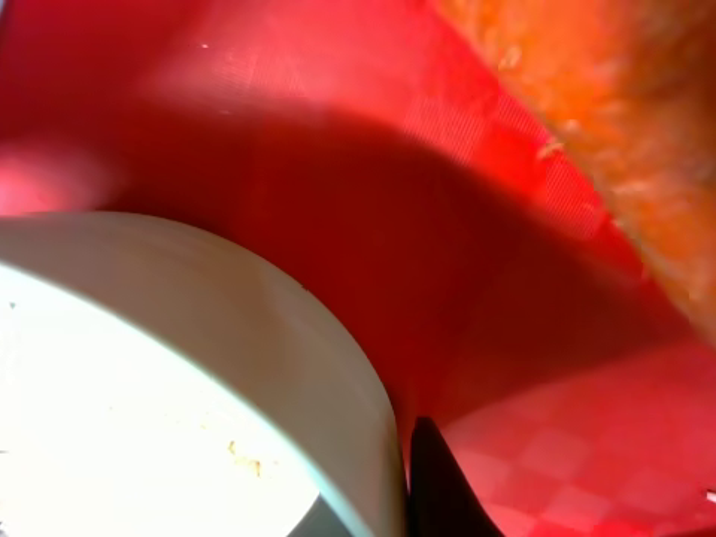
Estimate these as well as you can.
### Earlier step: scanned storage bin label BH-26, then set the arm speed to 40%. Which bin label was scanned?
The scanned bin label was BH-26.

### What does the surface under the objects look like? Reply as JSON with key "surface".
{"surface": "shiny red with a checked pattern"}

### Given 5 centimetres, is pixel 537,233 nearer the camera than that?
No.

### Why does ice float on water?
Ice floats because it is less dense than liquid water.

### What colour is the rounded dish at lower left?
White

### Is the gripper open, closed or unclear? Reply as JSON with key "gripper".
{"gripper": "unclear"}

